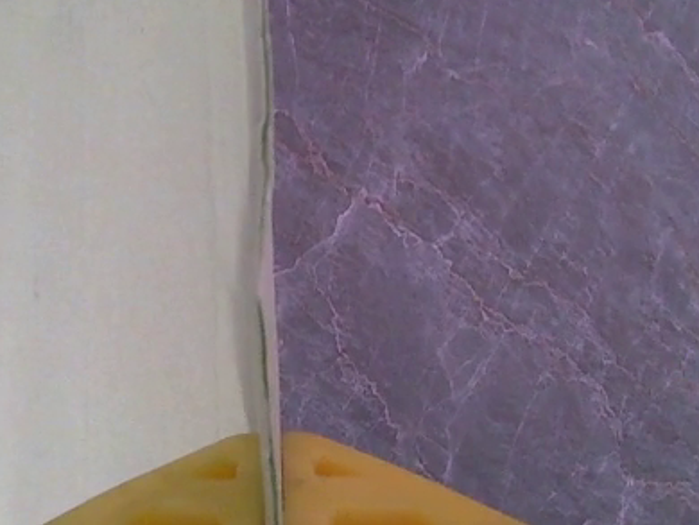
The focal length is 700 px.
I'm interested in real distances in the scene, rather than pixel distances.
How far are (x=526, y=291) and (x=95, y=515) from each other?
205 millimetres

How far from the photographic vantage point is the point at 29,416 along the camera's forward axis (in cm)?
16.2

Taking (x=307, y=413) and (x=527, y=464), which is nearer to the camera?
(x=307, y=413)

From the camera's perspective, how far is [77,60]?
0.173 metres

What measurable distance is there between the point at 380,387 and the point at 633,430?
0.109 m

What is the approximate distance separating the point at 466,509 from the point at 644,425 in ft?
0.743

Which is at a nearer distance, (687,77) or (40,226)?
(40,226)

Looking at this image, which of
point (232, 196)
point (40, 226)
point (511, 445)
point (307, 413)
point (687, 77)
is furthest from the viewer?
point (687, 77)

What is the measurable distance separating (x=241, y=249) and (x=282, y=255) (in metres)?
0.024

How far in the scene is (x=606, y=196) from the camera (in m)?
0.279

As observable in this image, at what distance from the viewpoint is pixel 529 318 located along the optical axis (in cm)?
25.4

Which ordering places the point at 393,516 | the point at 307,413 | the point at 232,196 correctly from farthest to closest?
the point at 307,413, the point at 232,196, the point at 393,516

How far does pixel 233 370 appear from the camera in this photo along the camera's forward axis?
0.184 meters

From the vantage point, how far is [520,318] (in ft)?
0.828

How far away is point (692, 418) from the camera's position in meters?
0.289

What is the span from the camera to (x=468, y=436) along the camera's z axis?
0.237m

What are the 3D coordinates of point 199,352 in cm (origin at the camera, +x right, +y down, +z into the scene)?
(-3.9, 2.3, 18.1)

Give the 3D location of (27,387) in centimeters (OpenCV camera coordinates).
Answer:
(-7.7, 3.0, 16.3)

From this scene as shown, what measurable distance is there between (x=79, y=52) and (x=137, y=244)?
0.173 feet

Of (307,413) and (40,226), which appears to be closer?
(40,226)

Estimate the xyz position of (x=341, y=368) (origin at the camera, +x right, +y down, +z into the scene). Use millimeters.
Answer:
(-3, 32, 217)

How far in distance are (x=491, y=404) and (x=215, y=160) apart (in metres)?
0.124

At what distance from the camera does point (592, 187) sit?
0.906ft
